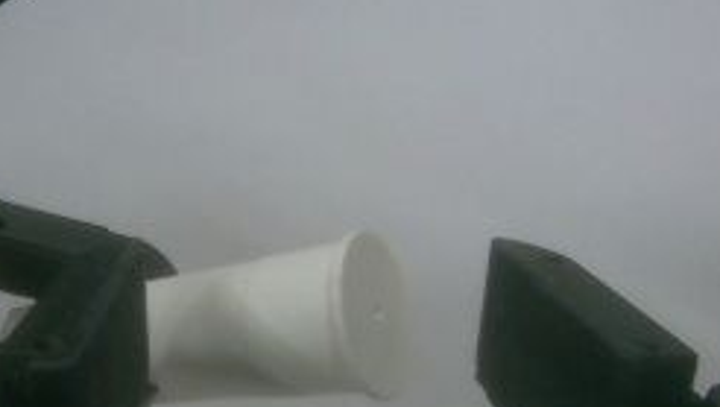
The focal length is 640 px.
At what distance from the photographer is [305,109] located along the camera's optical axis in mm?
272

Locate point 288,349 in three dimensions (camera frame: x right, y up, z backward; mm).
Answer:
(-11, -22, -96)

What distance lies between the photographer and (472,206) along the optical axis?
219 millimetres

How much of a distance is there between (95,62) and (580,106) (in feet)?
0.81

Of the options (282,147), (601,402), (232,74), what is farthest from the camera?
(232,74)

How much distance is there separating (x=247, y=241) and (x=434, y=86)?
101mm

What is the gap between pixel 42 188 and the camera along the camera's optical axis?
0.27 m

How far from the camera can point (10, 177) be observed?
281mm

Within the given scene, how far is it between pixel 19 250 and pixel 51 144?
0.19 metres

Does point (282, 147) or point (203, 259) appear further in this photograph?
point (282, 147)

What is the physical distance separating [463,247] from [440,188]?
27 millimetres

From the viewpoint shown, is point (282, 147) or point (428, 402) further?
point (282, 147)

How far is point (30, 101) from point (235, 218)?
0.561 feet

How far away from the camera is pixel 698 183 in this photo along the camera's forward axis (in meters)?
0.21

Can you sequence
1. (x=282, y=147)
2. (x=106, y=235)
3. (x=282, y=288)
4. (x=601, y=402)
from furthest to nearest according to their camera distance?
(x=282, y=147) > (x=106, y=235) > (x=282, y=288) > (x=601, y=402)

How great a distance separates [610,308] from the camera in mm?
83

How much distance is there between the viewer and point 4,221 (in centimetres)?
12.0

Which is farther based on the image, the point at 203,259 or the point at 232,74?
the point at 232,74

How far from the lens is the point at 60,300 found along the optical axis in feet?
0.24

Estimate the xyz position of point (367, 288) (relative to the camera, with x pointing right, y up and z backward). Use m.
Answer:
(0.001, -0.013, -0.098)

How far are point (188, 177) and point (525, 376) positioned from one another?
0.631 ft

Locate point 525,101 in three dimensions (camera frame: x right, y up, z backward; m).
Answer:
(0.060, 0.037, -0.249)

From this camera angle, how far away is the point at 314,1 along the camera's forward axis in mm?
333
